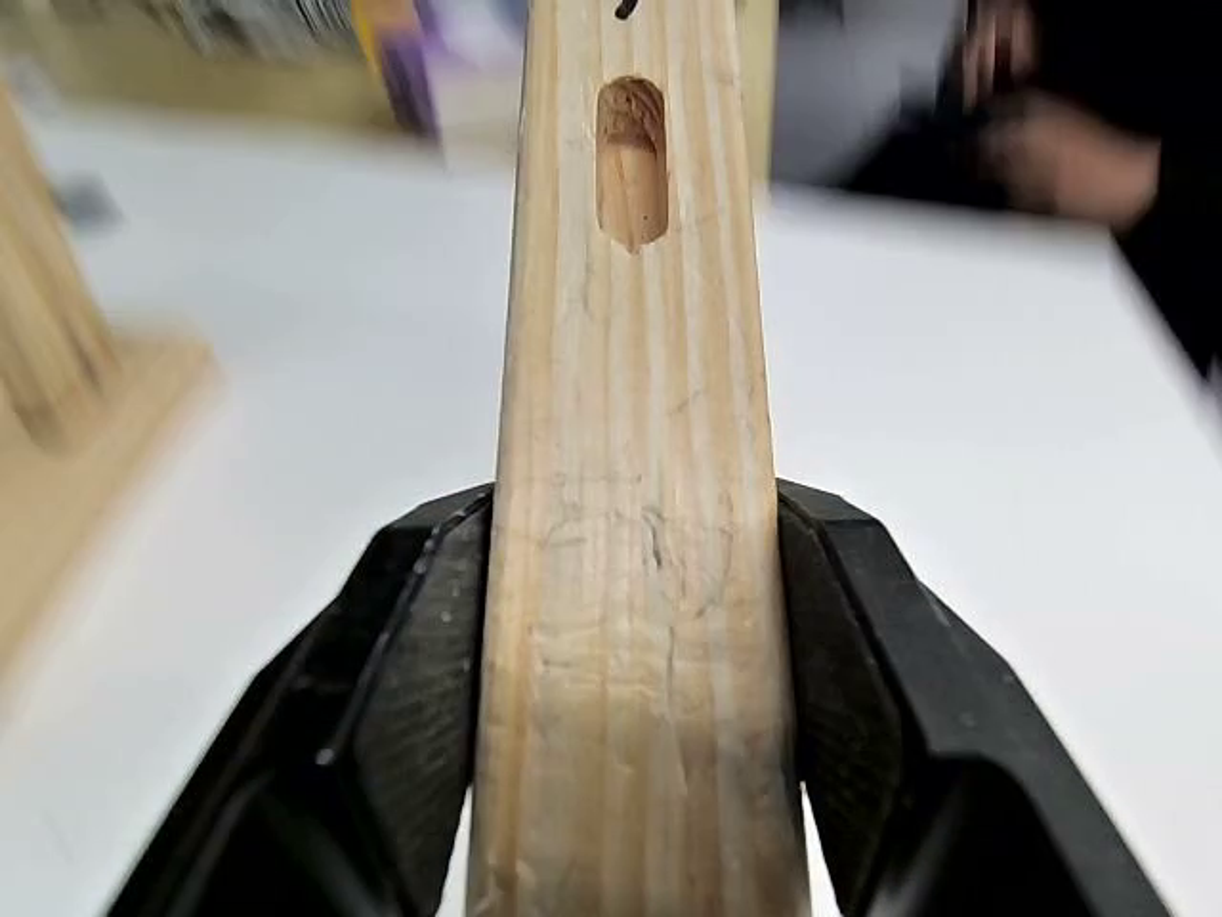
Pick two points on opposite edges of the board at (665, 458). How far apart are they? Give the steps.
Physical span ~ 4.0 cm
Opposite edges: (499, 458), (770, 458)
Span in pixels = 770 - 499 = 271 px
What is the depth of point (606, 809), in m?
0.068
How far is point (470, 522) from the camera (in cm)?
7.8
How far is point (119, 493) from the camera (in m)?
0.250
